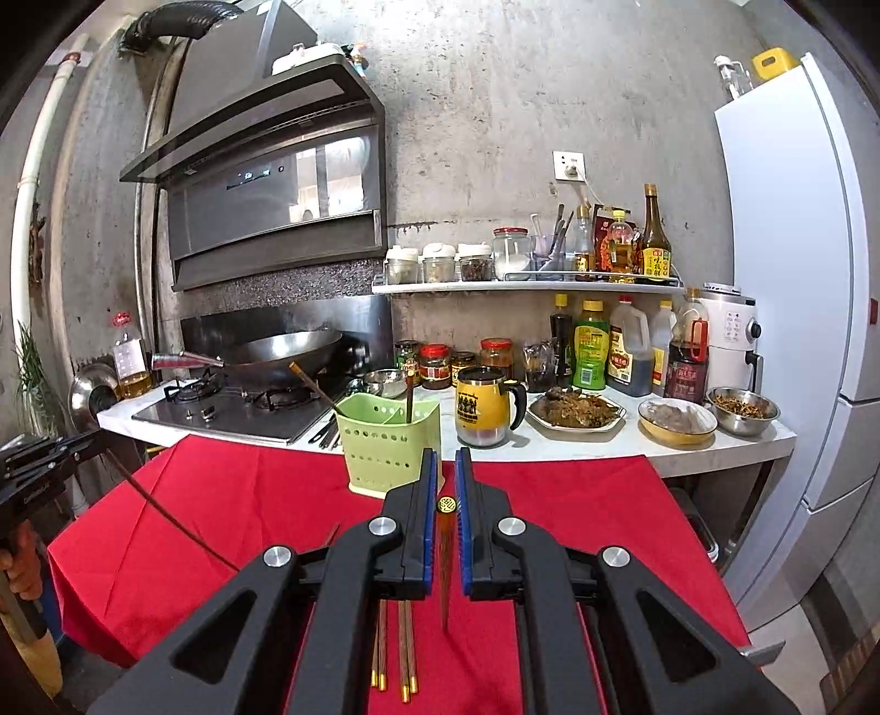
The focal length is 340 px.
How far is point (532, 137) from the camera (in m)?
0.739
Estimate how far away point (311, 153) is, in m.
0.765
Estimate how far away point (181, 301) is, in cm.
104.1
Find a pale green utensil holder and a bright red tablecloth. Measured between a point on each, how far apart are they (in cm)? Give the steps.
Pale green utensil holder: at (385, 440), depth ≈ 43.8 cm
Bright red tablecloth: at (578, 495), depth ≈ 44.4 cm
Gap across the image ≈ 28.6 cm
Depth gap = 44.4 - 43.8 = 0.6 cm
Straight-line distance = √(gap across the image² + depth gap²) = √(28.6² + 0.6²) = 28.6 cm
